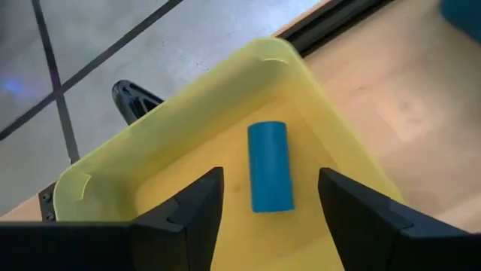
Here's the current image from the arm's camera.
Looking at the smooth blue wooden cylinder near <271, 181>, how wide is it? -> 27 millimetres
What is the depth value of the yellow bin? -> 176 millimetres
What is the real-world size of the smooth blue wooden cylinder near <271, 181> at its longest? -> 60 millimetres
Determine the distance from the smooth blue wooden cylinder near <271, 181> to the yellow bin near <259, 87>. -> 67 millimetres
